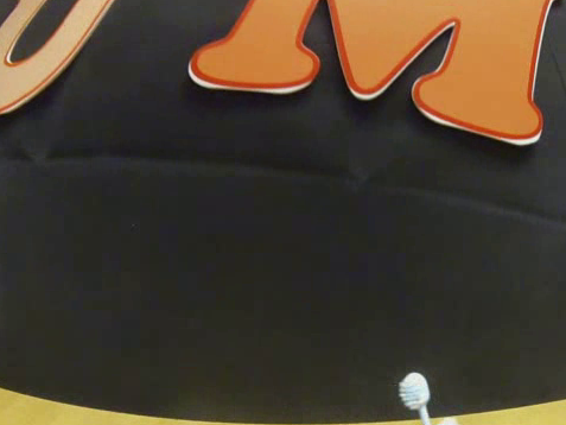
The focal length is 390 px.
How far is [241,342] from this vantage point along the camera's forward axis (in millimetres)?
403

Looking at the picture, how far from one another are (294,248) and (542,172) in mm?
313

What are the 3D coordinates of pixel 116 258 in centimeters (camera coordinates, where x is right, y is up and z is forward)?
(-18.6, -4.3, 38.7)

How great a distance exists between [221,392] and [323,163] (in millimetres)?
319

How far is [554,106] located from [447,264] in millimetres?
269

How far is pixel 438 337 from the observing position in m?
0.405

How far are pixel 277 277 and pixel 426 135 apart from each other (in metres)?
0.230

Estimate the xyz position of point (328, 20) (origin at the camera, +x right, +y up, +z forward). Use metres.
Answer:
(0.024, 0.230, 0.355)

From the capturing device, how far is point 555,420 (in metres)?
0.378

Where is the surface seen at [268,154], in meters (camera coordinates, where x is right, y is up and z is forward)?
(-0.017, 0.065, 0.377)

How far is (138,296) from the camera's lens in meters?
0.394

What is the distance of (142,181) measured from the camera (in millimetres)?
377

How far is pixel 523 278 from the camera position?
40.0 centimetres

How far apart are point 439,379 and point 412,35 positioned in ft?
1.573

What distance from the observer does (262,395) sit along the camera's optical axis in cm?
41.5

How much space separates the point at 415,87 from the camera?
0.368m

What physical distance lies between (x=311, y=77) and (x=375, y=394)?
1.390 feet

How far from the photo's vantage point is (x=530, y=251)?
1.294 feet
